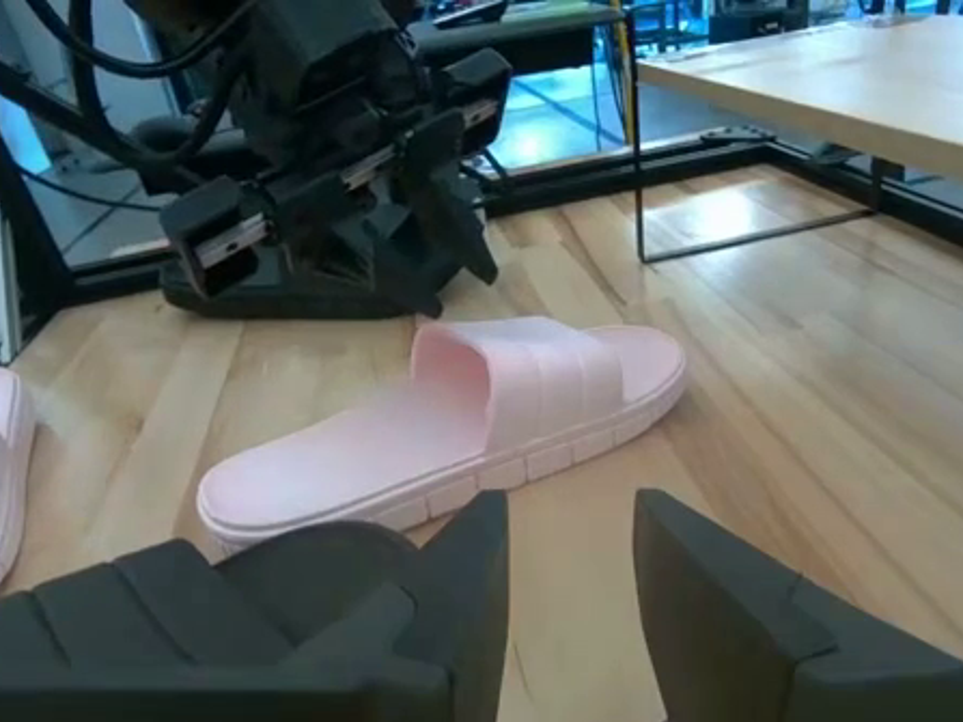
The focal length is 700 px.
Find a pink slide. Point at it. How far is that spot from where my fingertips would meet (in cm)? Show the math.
Where the fingertips would meet: pixel (581, 510), depth ≈ 10.9 cm
Pink slide: pixel (531, 391), depth ≈ 32.3 cm
Ahead = object depth - fingertip depth = 32.3 - 10.9 = 21.4 cm
Right of the fingertips ≈ -0.3 cm
Down from the fingertips ≈ -1.9 cm
Distance = √(ahead² + right² + down²) = √(21.4² + (-0.3)² + (-1.9)²) = 21.5 cm
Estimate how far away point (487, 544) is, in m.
0.084
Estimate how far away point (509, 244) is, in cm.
63.7
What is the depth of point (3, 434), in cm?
39.3
